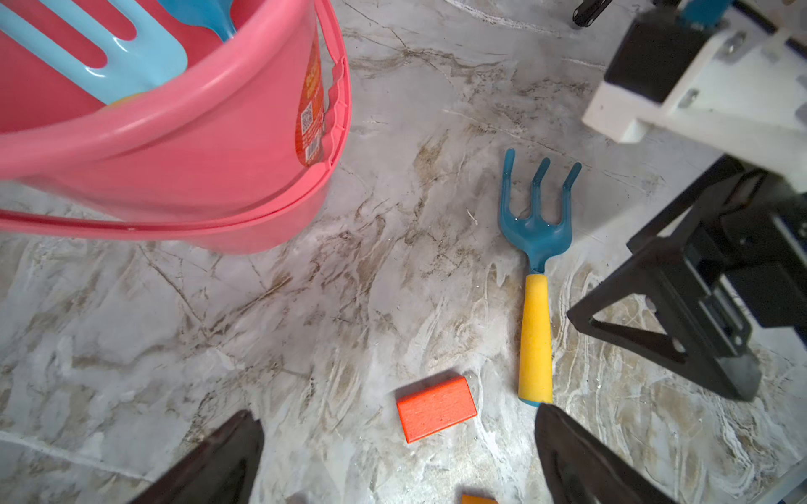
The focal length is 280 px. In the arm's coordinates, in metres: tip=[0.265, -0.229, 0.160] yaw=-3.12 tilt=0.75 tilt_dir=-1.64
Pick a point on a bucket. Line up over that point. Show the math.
Bucket: at (203, 161)
Spot straight below the gripper: (383, 378)
Gap right in the image ≈ -0.079 m
Gap up in the image ≈ 0.091 m
Image right, in the arm's axes = (cos(yaw), sin(yaw)) = (cos(-3.12), sin(-3.12)) = (-1.000, -0.022)
Image up, in the arm's axes = (-sin(yaw), cos(yaw)) = (0.022, -1.000)
Move = gap right × image right + gap up × image up = -0.079 × (-1.000, -0.022) + 0.091 × (0.022, -1.000) = (0.081, -0.089) m
Target = tip + move = (0.265, -0.229) + (0.081, -0.089) = (0.346, -0.318) m
Length of the move = √(0.081² + (-0.089)²) = 0.120 m
Lined up to begin with (within 0.02 m)? 0.120 ≥ 0.02, so no
